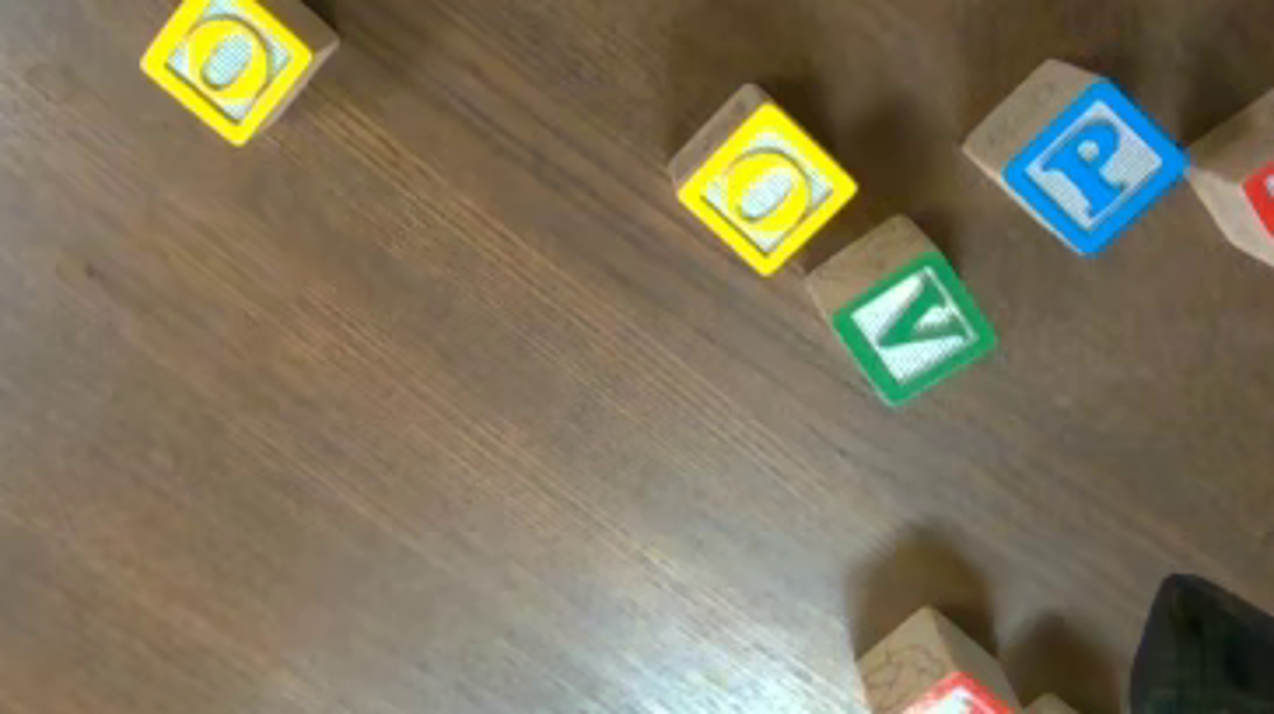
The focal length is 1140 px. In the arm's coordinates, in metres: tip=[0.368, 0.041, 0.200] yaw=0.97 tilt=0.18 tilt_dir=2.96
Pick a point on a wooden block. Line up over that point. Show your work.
Wooden block: at (764, 183)
Where the gripper would land: (563, 168)
Gap right in the picture ~ 0.047 m
Gap up in the picture ~ 0.003 m
Picture right, in the arm's axes = (cos(yaw), sin(yaw)) = (cos(0.97), sin(0.97)) = (0.565, 0.825)
Picture up, in the arm's axes = (-sin(yaw), cos(yaw)) = (-0.825, 0.565)
Move = gap right * picture right + gap up * picture up = 0.047 * (0.565, 0.825) + 0.003 * (-0.825, 0.565) = (0.024, 0.040) m
New position = tip + move = (0.368, 0.041) + (0.024, 0.040) = (0.392, 0.081) m
Length of the move = sqrt(0.024**2 + 0.040**2) = 0.047 m
Already lined up (within 0.02 m)? 0.047 >= 0.02, so no
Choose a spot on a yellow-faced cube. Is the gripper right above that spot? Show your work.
Yellow-faced cube: at (243, 43)
Where the gripper would land: (563, 168)
Gap right in the picture ~ -0.073 m
Gap up in the picture ~ 0.034 m
Picture right, in the arm's axes = (cos(yaw), sin(yaw)) = (cos(0.97), sin(0.97)) = (0.565, 0.825)
Picture up, in the arm's axes = (-sin(yaw), cos(yaw)) = (-0.825, 0.565)
Move = gap right * picture right + gap up * picture up = -0.073 * (0.565, 0.825) + 0.034 * (-0.825, 0.565) = (-0.069, -0.041) m
New position = tip + move = (0.368, 0.041) + (-0.069, -0.041) = (0.299, 0.000) m
Length of the move = sqrt((-0.069)**2 + (-0.041)**2) = 0.080 m
Lined up (within 0.02 m)? 0.080 >= 0.02, so no
